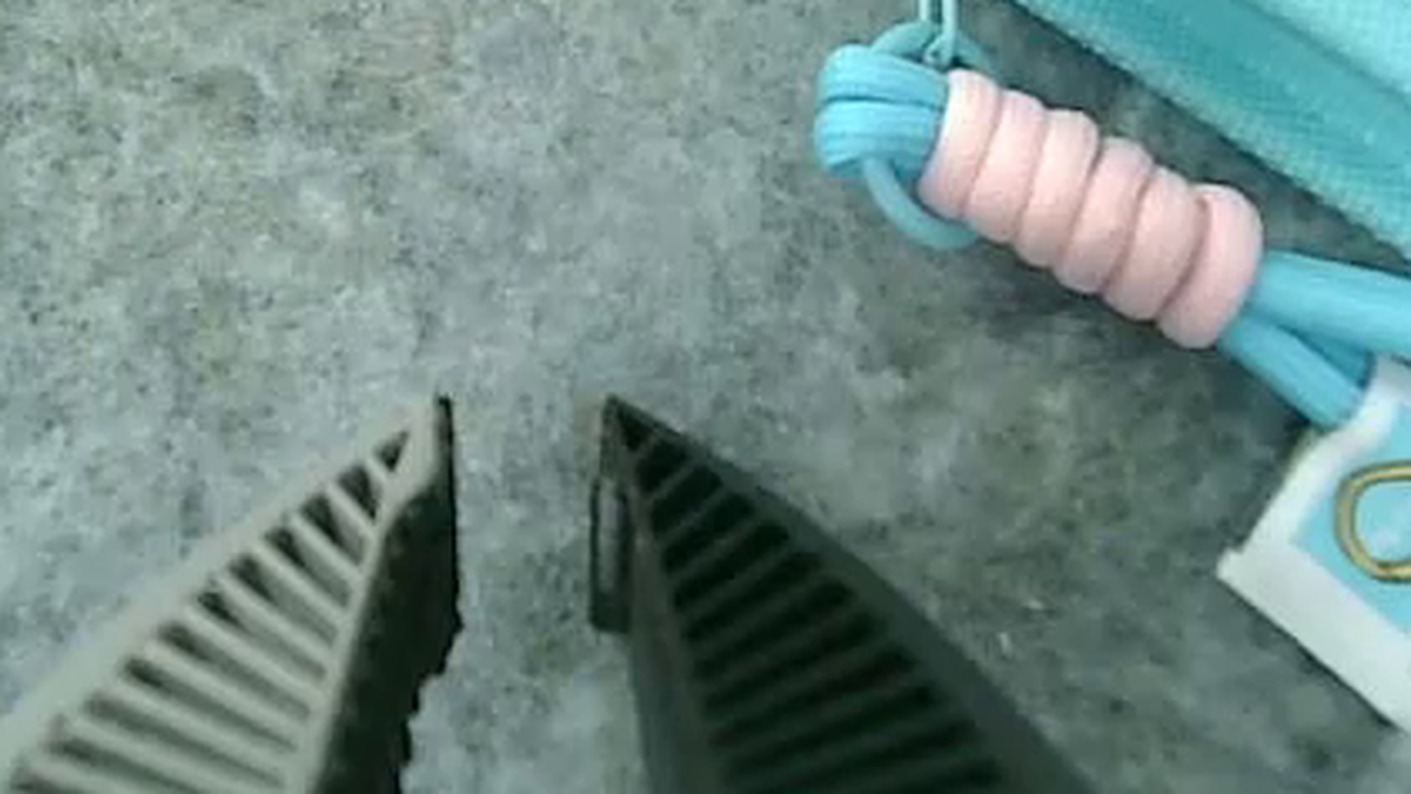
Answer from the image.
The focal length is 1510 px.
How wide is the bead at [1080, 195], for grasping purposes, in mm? roughly 14 millimetres
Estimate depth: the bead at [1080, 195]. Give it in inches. I'd estimate 5.5 inches.
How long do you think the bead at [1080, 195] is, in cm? I'd guess 3.2 centimetres.
